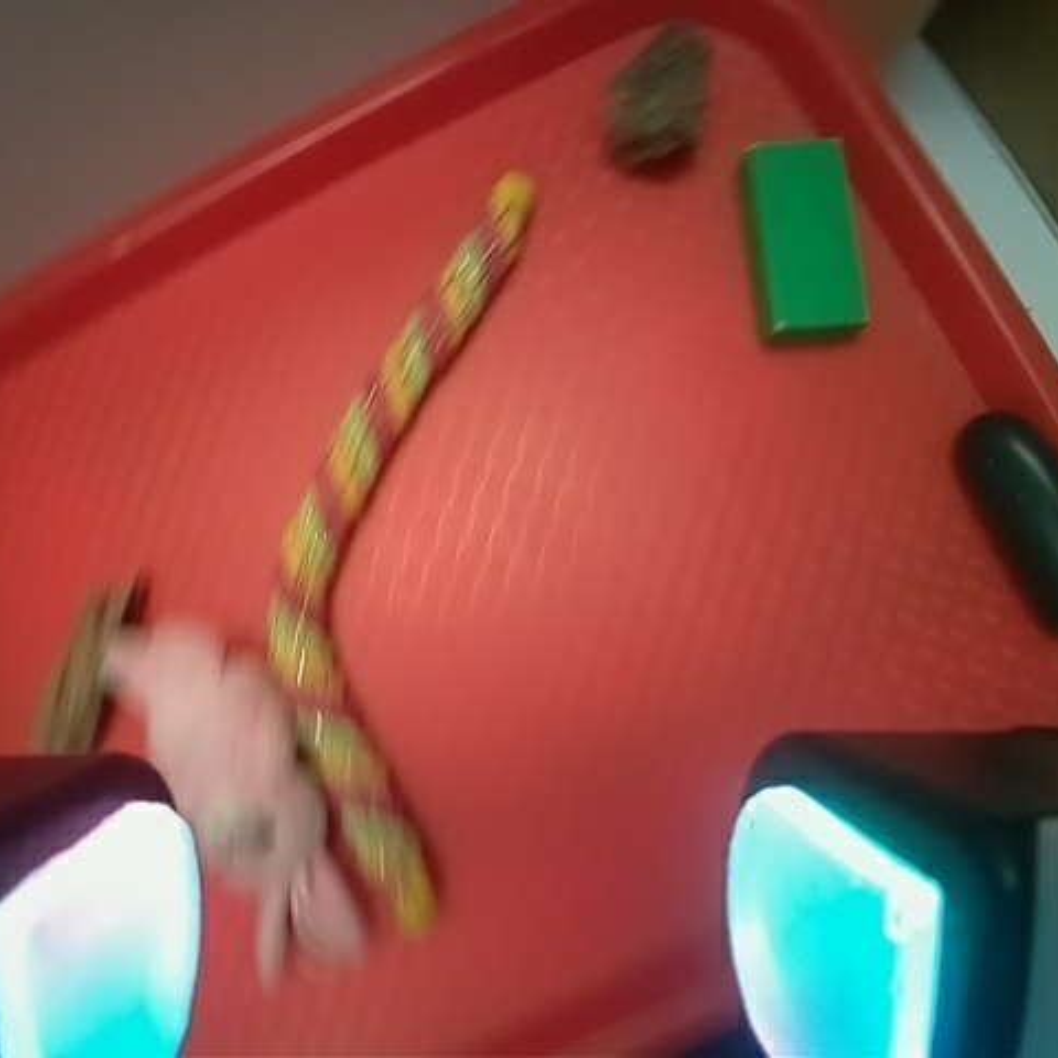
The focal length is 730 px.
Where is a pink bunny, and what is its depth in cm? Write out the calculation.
Location: (217, 717)
Edges: (161, 626), (335, 959)
Size in pixels = √((335 − 161)² + (959 − 626)²) = 376 px
Real size ≈ 11.0 cm
Depth = focal length × real size ÷ size in pixels = 730 × 11.0 ÷ 376 = 21.4 cm
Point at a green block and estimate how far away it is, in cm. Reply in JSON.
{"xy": [810, 276], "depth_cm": 21.6}
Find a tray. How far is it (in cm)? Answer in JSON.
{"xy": [657, 541], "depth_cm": 22.4}
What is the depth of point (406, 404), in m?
0.23
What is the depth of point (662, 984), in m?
0.21
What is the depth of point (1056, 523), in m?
0.19
